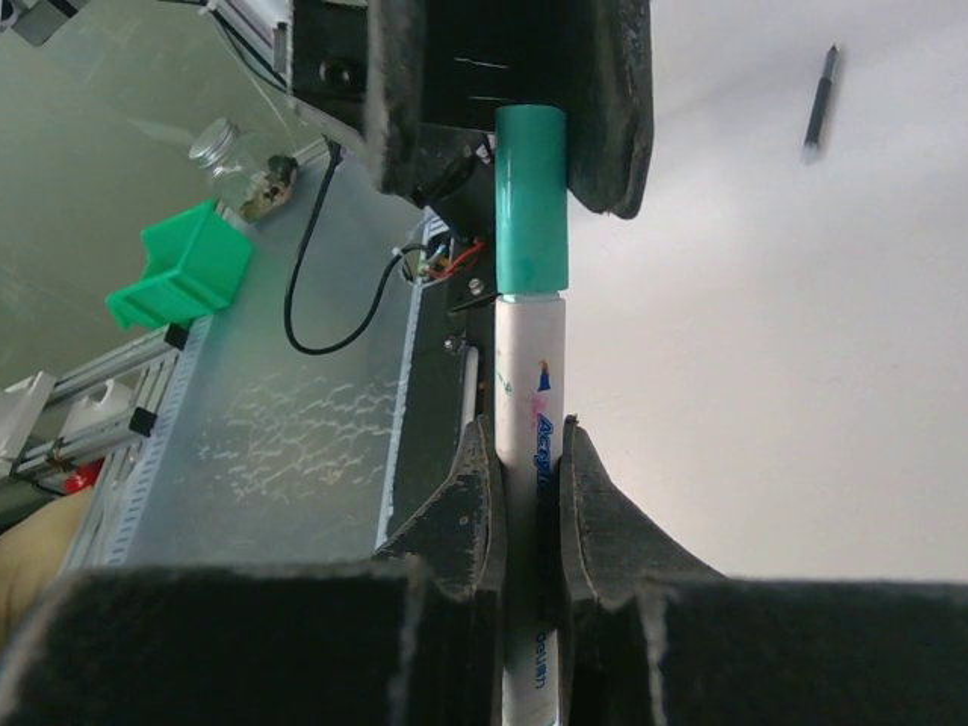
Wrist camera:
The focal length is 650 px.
Okay, and how long is the teal cap? (in cm) Number only.
=> 3.0
Tell me the distance between the camera and the teal cap. (in cm) Number only.
=> 10.5
Please work out how wide the teal cap is. (in cm) Number only.
=> 1.1
